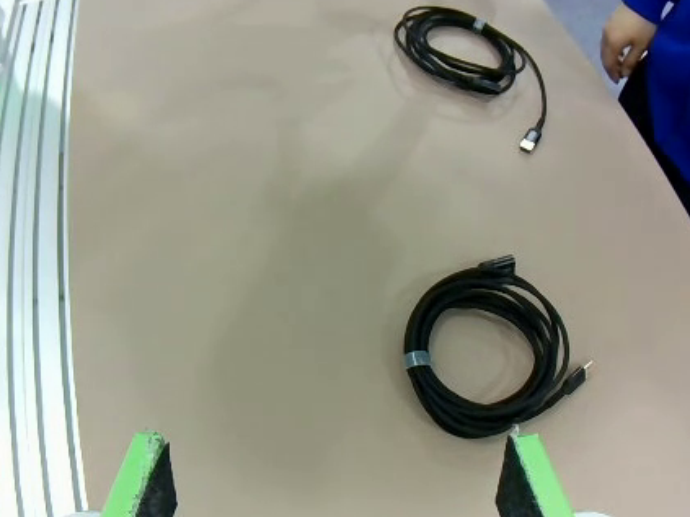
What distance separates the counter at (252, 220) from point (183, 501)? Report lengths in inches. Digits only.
9.0
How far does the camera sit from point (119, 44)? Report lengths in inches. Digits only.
22.7
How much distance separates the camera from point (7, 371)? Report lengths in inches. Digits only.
20.5
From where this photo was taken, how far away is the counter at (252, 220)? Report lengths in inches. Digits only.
18.7
